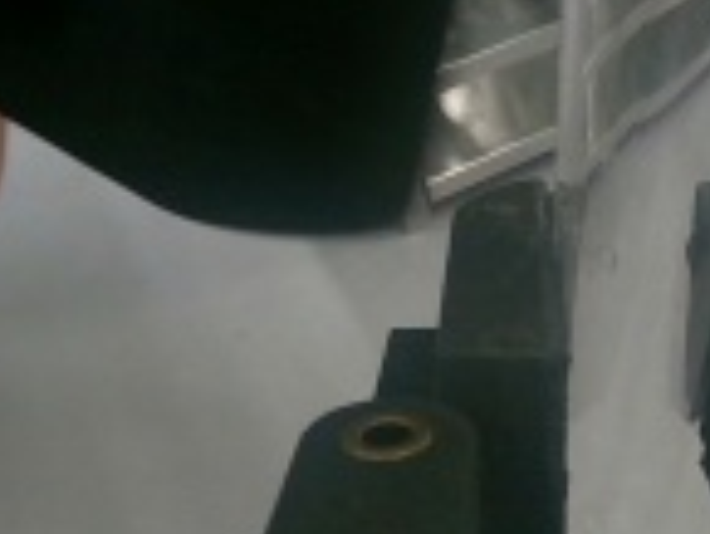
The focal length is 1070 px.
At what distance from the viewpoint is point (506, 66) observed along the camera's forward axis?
0.244 m

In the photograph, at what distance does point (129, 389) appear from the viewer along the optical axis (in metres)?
0.247

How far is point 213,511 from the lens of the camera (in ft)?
0.722

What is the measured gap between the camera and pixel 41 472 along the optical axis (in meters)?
0.236

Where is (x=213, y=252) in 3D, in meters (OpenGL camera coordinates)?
(-0.033, 0.004, -0.273)

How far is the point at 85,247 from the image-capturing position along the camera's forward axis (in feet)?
0.926

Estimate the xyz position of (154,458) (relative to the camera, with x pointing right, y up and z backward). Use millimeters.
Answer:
(-41, -40, -233)

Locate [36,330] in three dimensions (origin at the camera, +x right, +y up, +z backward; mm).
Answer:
(-72, -15, -266)

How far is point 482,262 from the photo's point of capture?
8.8cm

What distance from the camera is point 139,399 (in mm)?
244

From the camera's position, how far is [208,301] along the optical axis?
0.261 m

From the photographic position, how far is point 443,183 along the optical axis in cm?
25.8

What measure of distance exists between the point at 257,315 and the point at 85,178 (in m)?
0.076
